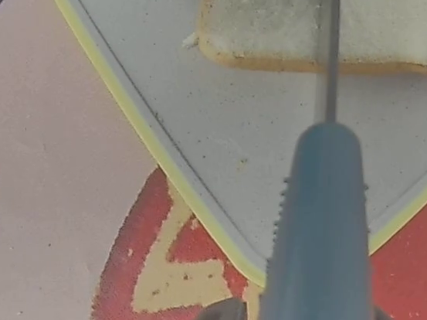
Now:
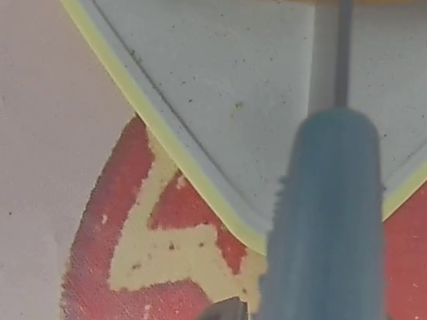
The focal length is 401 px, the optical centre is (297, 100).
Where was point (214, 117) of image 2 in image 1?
[223, 171]
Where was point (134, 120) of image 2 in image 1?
[157, 171]
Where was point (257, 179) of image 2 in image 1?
[258, 223]
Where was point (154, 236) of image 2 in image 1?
[171, 267]
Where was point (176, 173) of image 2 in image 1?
[191, 216]
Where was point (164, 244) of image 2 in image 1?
[179, 275]
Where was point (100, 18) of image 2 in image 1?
[129, 83]
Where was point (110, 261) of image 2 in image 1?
[133, 287]
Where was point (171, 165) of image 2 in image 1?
[187, 209]
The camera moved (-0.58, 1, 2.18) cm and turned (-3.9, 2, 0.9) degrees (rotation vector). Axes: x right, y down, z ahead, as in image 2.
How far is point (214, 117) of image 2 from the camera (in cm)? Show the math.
Match in image 1: (223, 171)
Lens distortion: small
With the camera's turn undone = (223, 171) rotated by (3.9, -2, -0.9) degrees = (210, 145)
Shift in y = 145 − 117 = 28 px
Pixels from centre = 145 − 100 = 45 px
Depth = (focal length × move down − pixels from centre × move ahead) / shift = (401 × 1 − 45 × 2.18) / 28 = (401 − 98.1) / 28 = 302.9 / 28 = 10.8 cm
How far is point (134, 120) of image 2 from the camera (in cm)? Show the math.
Match in image 1: (157, 171)
Lens distortion: too large to triangulate
Estimated depth ≈ 10.9 cm
